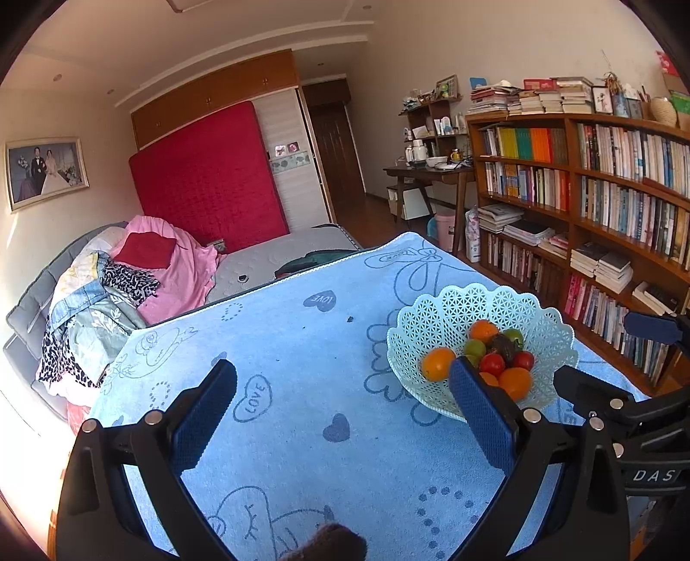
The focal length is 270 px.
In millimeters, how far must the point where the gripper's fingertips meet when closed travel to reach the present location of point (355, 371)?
215

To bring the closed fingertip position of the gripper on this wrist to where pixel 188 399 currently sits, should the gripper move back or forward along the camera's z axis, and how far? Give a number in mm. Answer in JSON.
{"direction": "back", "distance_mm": 55}

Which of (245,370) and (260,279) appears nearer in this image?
(245,370)

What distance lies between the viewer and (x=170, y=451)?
55 mm

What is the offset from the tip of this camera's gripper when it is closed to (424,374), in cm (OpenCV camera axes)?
(8.9, 6.1, 13.4)

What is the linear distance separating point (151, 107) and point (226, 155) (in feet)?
5.330

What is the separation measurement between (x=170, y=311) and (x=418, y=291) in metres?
1.252

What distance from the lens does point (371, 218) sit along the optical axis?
12.181 ft

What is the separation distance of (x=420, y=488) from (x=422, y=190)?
2.970m

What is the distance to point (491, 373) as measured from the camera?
22.6 cm

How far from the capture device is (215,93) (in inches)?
98.33

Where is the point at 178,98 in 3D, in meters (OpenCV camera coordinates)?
(-2.202, -2.499, 2.387)

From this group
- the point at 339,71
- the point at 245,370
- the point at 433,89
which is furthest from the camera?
the point at 339,71

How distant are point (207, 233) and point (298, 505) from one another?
10.631ft

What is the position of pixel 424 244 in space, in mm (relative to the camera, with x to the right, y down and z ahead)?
(196, -97, 614)

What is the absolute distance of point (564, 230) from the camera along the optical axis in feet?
3.771

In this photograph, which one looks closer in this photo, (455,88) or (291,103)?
(455,88)

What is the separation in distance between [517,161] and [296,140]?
2.730 m

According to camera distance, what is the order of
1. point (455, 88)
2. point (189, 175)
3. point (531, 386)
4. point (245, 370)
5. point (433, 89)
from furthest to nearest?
point (189, 175)
point (433, 89)
point (455, 88)
point (245, 370)
point (531, 386)

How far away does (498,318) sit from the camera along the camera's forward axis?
0.312 m

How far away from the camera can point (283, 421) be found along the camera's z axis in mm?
281

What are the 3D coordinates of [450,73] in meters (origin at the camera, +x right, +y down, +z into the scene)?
(0.921, -1.795, 1.582)

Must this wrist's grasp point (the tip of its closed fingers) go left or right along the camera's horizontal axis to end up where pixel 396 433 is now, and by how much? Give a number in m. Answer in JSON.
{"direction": "right", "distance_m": 0.055}

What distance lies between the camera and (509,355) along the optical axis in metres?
0.239

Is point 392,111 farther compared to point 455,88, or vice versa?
point 392,111

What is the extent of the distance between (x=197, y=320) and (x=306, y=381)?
0.357 meters

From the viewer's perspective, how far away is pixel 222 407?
0.300 ft
